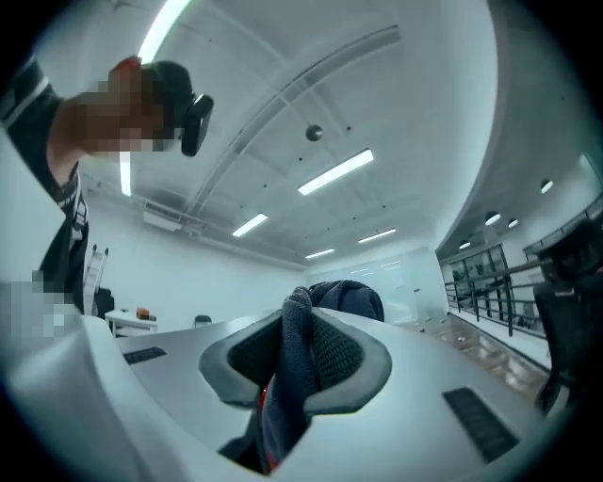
direct distance the spot at pixel (278,228)–the spot at pixel (326,113) (feet):
12.5
the spot at pixel (278,228) observed depth (feet):
16.5
farther of the spot at pixel (263,209) and the spot at pixel (243,169):
spot at pixel (263,209)
distance from the spot at pixel (355,240) to the spot at pixel (234,183) (feet):
15.8
the spot at pixel (248,262) camera depth (feet):
15.9
the spot at pixel (326,113)/the spot at pixel (234,183) closer to camera:
spot at pixel (326,113)
the spot at pixel (355,240) range from camera (feet):
18.5
3D distance between the spot at pixel (248,262) and the spot at pixel (243,169) (feet):
10.5
